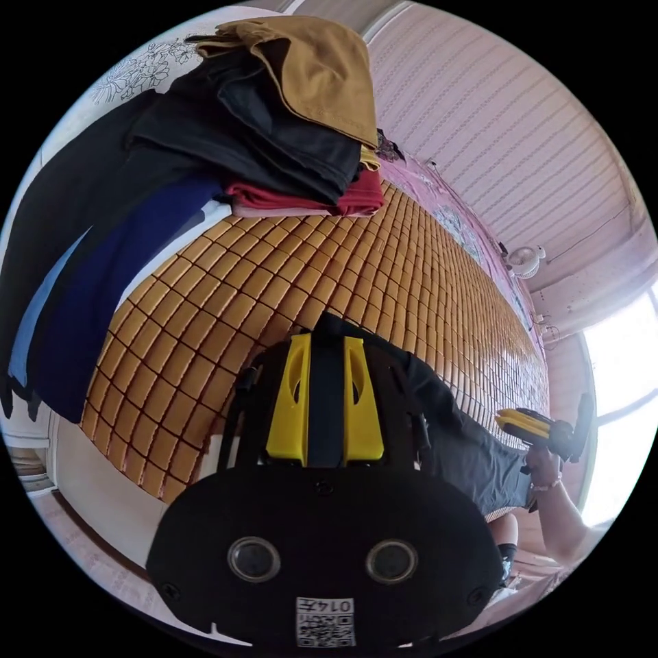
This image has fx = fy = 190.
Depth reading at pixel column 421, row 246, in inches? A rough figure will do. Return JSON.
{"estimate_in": 15}
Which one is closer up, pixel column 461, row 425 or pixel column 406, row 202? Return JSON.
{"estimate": "pixel column 461, row 425"}
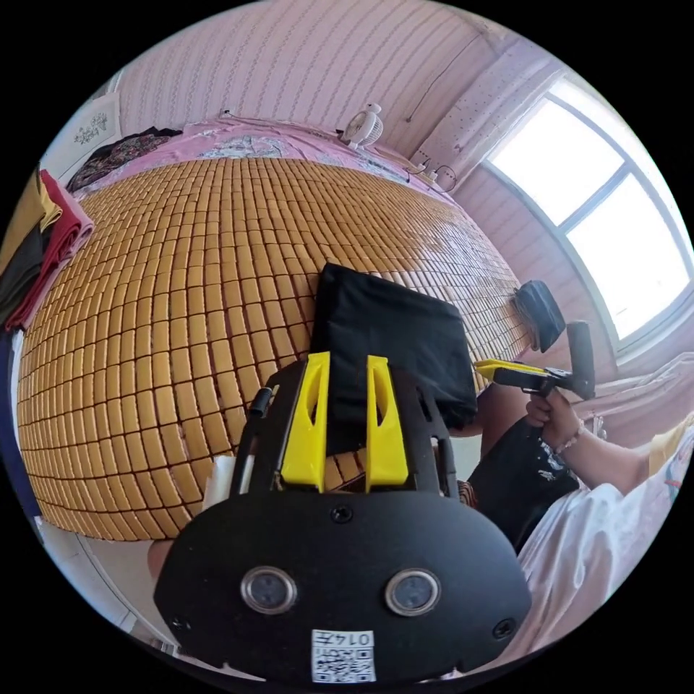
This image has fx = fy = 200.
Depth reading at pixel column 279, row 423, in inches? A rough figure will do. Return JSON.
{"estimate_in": 3}
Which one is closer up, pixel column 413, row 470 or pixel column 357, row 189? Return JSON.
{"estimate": "pixel column 413, row 470"}
